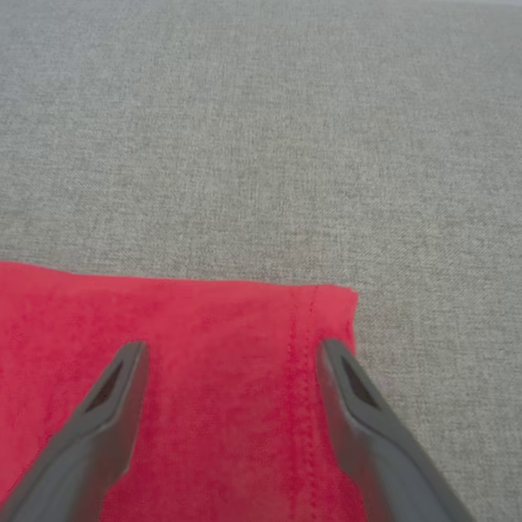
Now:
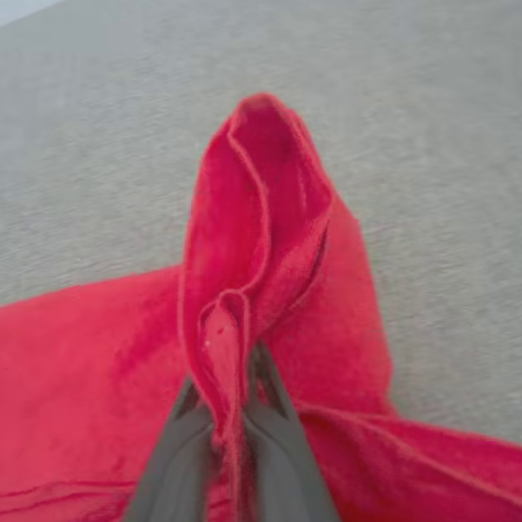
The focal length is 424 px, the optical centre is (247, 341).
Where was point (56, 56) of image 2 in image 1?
[213, 103]
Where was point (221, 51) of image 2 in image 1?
[461, 214]
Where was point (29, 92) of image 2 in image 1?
[166, 154]
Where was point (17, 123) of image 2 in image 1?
[139, 205]
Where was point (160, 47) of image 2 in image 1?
[371, 163]
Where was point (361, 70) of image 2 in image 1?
out of view
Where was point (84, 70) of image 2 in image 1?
[255, 153]
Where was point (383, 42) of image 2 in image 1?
out of view
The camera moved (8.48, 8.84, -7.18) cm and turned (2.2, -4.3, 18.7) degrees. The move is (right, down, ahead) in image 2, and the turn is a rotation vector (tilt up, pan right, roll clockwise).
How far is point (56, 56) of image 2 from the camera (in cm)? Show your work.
Same point in image 1: (213, 103)
Lens distortion: too large to triangulate
Depth ≈ 24.9 cm
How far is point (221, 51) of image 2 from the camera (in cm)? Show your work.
Same point in image 1: (461, 214)
Lens distortion: small
Corrected for the turn = (461, 214) rotated by (-2.2, 4.3, -18.7) degrees = (447, 159)
Shift in x = 447 − 221 = 226 px
Pixels from centre = 447 − 247 = 200 px
Depth = (focal length × move right − pixels from centre × move ahead) / shift = (424 × 8.48 − 200 × (-7.18)) / 226 = (3595.52 − (-1436)) / 226 = 5031.52 / 226 = 22.3 cm
